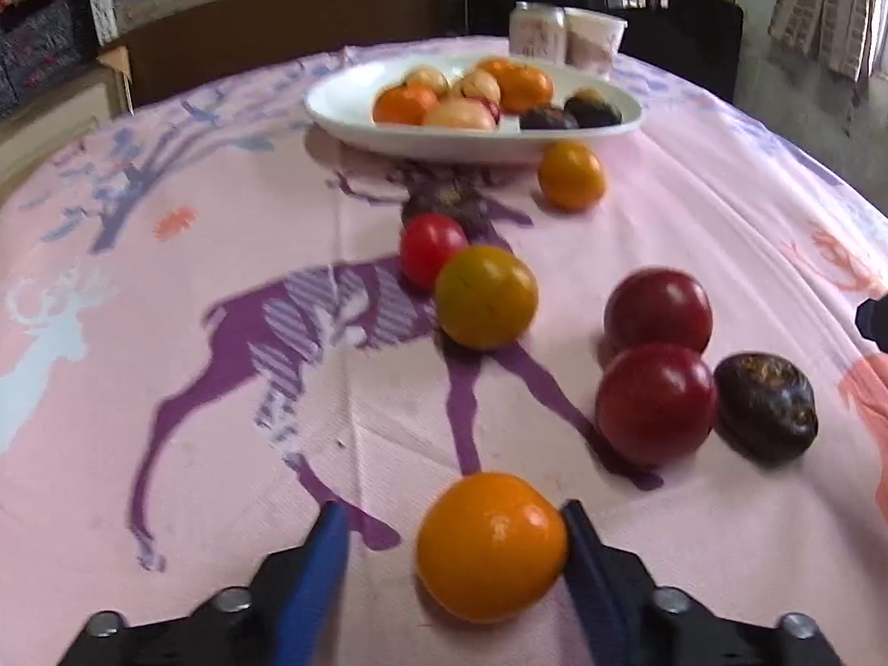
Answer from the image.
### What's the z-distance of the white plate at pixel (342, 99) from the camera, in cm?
31.0 centimetres.

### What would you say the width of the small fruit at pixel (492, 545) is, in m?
0.035 metres.

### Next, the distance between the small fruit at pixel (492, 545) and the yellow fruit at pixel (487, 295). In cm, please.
8.4 centimetres.

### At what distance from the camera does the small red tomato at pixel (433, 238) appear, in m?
0.174 metres.

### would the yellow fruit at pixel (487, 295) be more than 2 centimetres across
Yes.

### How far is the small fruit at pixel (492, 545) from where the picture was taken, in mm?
95 millimetres.

